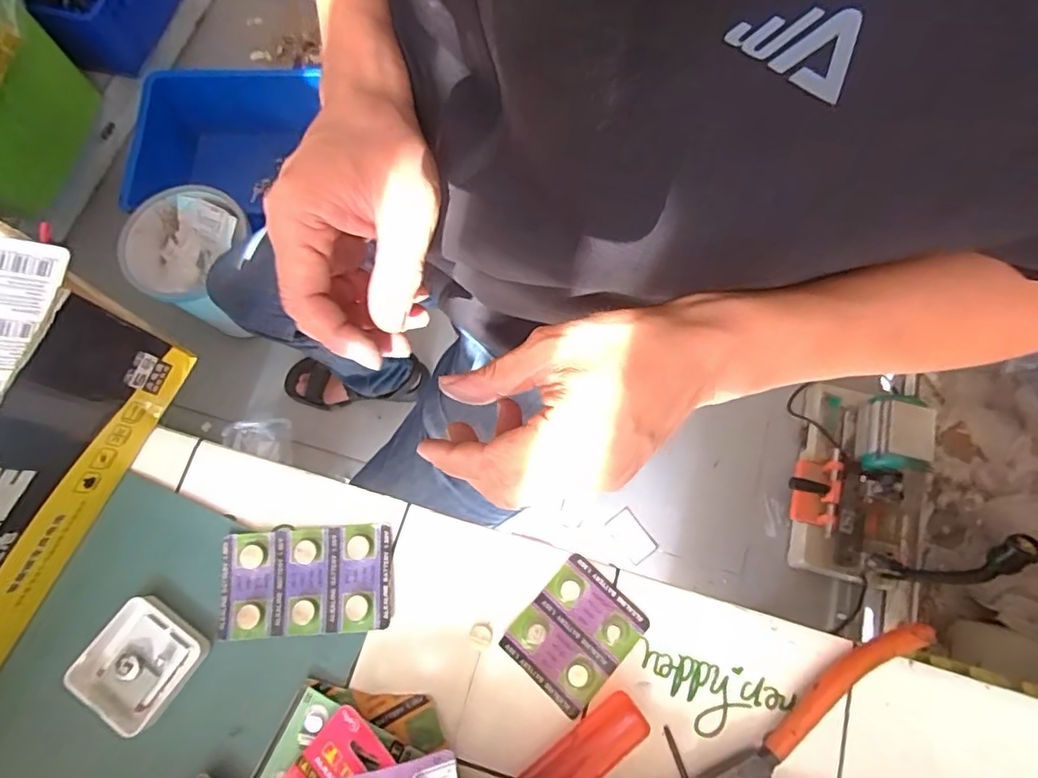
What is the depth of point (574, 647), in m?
0.261
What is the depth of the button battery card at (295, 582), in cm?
26.8
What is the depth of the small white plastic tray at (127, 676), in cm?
25.4
